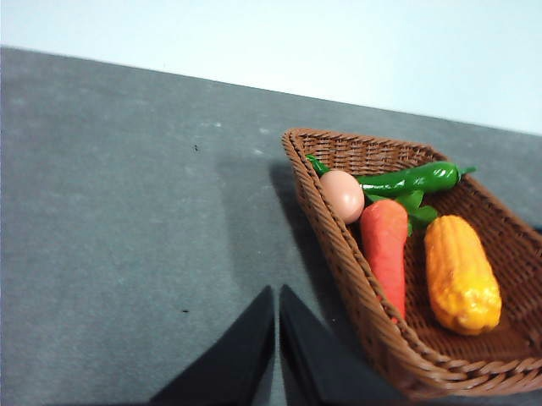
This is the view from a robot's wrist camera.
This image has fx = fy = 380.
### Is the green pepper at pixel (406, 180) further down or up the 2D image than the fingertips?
up

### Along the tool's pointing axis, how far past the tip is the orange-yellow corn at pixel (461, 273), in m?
0.133 meters

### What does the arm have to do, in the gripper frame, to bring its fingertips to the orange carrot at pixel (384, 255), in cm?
right: 8.2 centimeters, down: 7.1 centimeters and forward: 16.1 centimeters

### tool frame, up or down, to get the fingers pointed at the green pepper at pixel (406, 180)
down

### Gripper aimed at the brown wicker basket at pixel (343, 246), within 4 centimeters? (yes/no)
no

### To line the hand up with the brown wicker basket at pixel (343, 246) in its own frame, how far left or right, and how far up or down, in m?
right: 0.043 meters and down: 0.046 meters

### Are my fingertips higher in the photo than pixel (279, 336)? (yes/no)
yes

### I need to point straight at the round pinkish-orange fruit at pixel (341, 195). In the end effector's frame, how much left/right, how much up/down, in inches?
right: 2.3 inches and down: 1.8 inches

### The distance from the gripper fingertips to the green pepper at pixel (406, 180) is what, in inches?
12.7 inches

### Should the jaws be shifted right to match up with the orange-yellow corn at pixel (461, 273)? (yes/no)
yes

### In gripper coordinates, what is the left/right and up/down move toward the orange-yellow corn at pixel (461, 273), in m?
right: 0.129 meters and down: 0.071 meters

